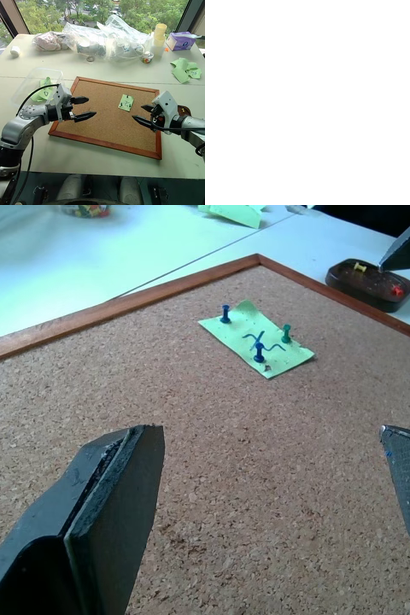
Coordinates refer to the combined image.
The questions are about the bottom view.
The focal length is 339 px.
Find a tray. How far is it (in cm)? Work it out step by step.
Pixel: (371, 283)
Endpoints: (332, 267), (407, 300)
Apparent size = √((407 - 332)² + (300 - 267)²) = 82 px
True size ≈ 8.9 cm
Distance from the camera = focal length × true size / apparent size = 339 × 8.9 / 82 = 36.8 cm
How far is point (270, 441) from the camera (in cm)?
18.7
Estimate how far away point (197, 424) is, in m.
0.187
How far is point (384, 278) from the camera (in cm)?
38.9
